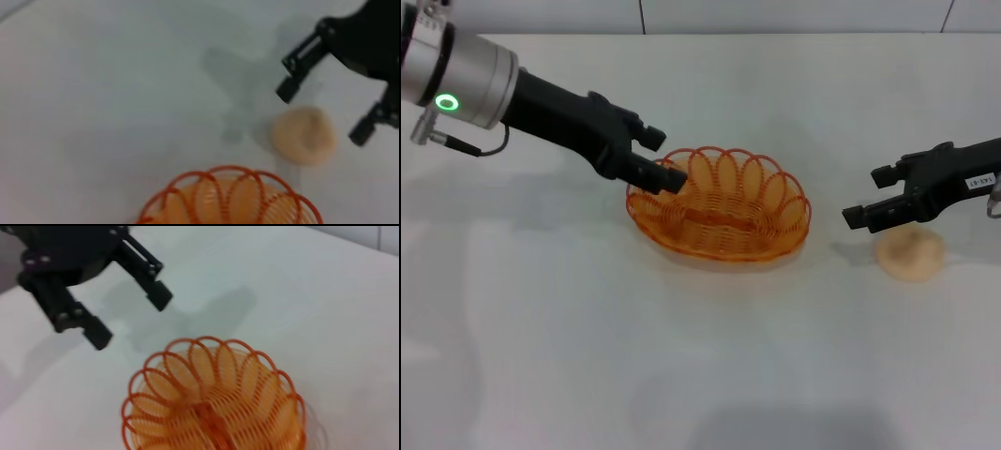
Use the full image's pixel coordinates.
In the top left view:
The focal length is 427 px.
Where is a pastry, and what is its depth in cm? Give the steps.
Position in the image: (303, 135)
Endpoints: (274, 147), (334, 127)
Apparent size = √((334 - 274)² + (147 - 127)²) = 63 px
Physical size ≈ 6.5 cm
Distance = focal length × physical size / apparent size = 427 × 6.5 / 63 = 44.1 cm
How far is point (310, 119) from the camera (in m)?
0.421
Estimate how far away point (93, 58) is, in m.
0.458
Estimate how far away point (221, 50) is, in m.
0.524
